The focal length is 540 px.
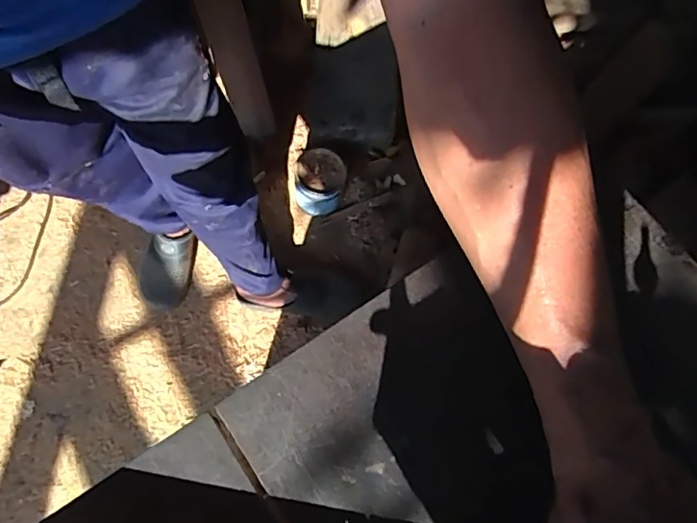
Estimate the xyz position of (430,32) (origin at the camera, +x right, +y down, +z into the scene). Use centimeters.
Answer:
(4.1, -11.6, 28.0)

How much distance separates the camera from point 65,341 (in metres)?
1.134

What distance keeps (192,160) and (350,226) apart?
0.547 meters

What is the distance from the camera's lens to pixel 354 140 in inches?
49.03

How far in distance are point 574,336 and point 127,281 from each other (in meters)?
1.109

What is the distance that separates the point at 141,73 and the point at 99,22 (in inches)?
2.70

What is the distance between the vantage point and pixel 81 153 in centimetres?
79.2

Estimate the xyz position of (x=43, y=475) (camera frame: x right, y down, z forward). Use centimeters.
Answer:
(-60.9, 42.7, 104.9)

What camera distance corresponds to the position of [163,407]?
111.2 cm

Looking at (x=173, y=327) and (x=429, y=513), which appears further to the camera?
(x=173, y=327)

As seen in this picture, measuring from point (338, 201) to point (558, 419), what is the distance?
3.390ft

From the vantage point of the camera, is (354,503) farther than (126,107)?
No

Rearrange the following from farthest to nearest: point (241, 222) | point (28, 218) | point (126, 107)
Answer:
point (28, 218) > point (241, 222) > point (126, 107)

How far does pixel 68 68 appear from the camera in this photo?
1.910 feet

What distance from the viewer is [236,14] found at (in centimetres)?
107.7

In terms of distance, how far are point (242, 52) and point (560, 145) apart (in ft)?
3.266

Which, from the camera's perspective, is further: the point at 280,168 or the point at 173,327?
the point at 280,168

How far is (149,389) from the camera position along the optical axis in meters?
1.119

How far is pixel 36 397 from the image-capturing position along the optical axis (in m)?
1.095

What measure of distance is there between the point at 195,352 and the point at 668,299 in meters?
0.982

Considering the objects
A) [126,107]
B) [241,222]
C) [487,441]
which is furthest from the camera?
[241,222]

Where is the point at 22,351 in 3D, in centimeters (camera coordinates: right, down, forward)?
(-69.5, 19.2, 112.4)

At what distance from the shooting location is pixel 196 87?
2.294 ft
